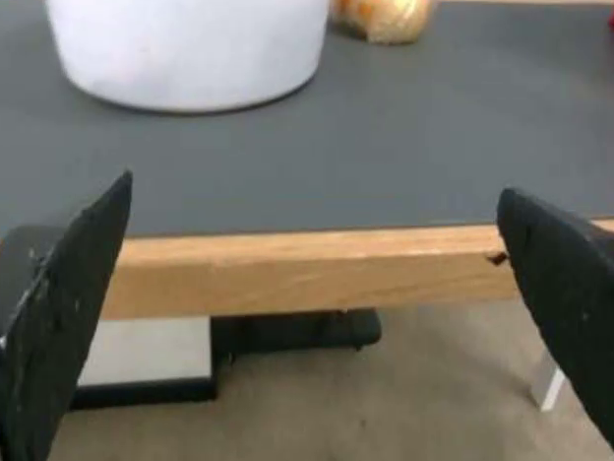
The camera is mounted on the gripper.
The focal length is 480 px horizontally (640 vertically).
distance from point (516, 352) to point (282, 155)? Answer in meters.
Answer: I get 1.280 m.
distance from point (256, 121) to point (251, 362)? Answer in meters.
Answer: I get 1.002 m.
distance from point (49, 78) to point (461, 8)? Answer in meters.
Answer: I get 0.450 m.
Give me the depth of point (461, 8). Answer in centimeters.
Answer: Roughly 56.3 cm.
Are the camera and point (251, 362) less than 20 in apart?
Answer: No.
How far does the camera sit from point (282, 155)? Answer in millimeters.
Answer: Its depth is about 269 mm.
